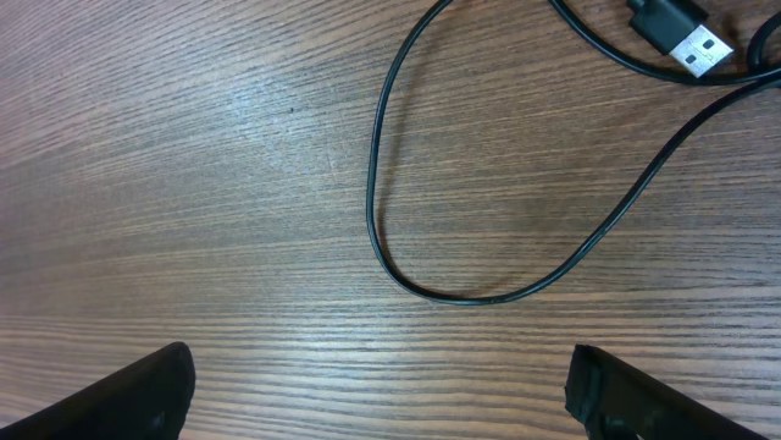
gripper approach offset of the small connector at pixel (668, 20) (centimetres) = 6.8
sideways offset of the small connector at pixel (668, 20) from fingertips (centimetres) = 8.9 right
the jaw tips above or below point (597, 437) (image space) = above
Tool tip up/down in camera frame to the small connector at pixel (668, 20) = up
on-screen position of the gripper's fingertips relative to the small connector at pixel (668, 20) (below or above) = below
